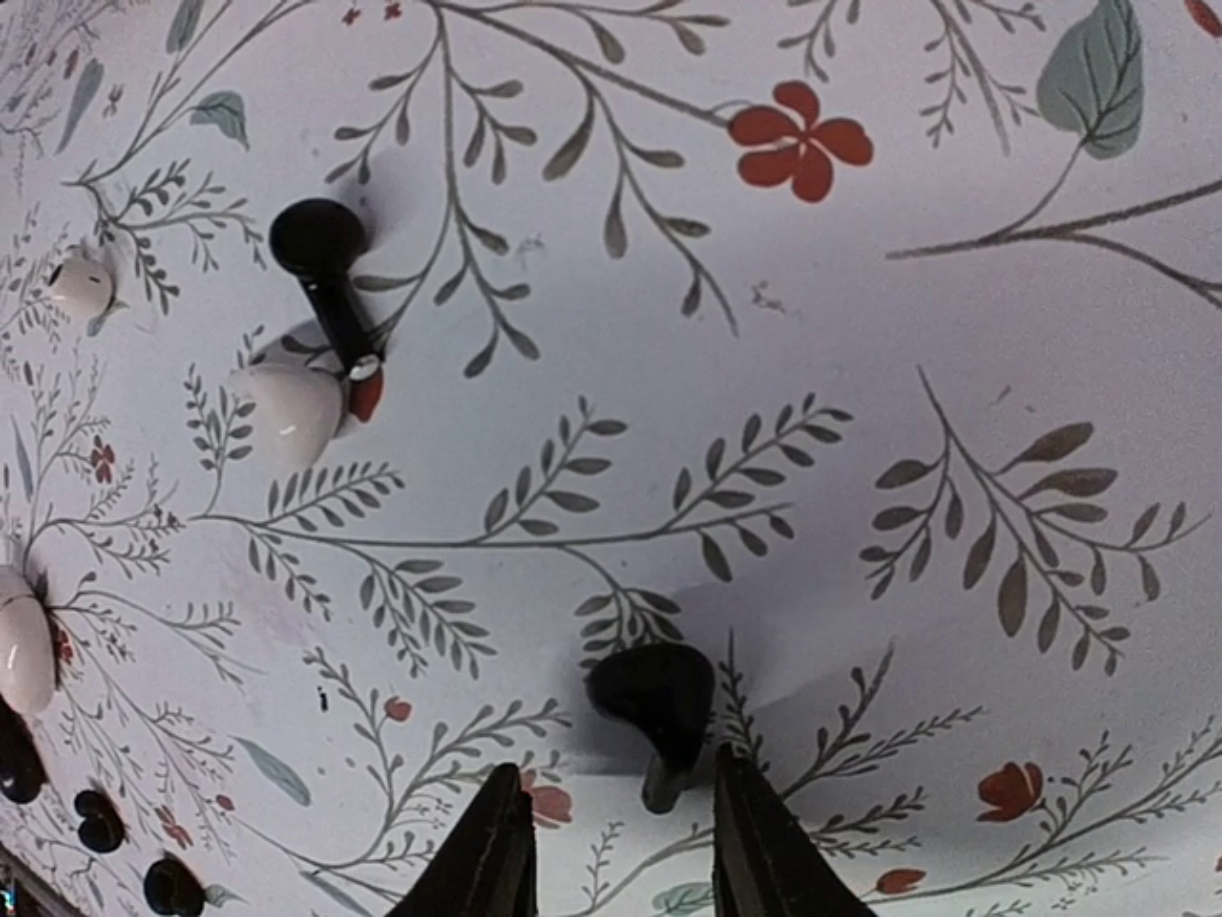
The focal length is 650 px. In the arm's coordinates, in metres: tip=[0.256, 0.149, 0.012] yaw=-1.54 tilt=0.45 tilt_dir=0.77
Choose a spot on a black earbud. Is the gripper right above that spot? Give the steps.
Black earbud: at (655, 688)
Where the gripper would land: (634, 765)
Error right in the image ≈ 0.005 m
Error up in the image ≈ 0.018 m
Image right, in the arm's axes = (cos(yaw), sin(yaw)) = (cos(-1.54), sin(-1.54)) = (0.031, -1.000)
Image up, in the arm's axes = (-sin(yaw), cos(yaw)) = (1.000, 0.031)
Move = error right · image right + error up · image up = 0.005 · (0.031, -1.000) + 0.018 · (1.000, 0.031) = (0.018, -0.004) m
New position = tip + move = (0.256, 0.149) + (0.018, -0.004) = (0.274, 0.145) m
Length of the move = √(0.018² + (-0.004)²) = 0.018 m
Lined up (within 0.02 m)? 0.018 < 0.02, so yes
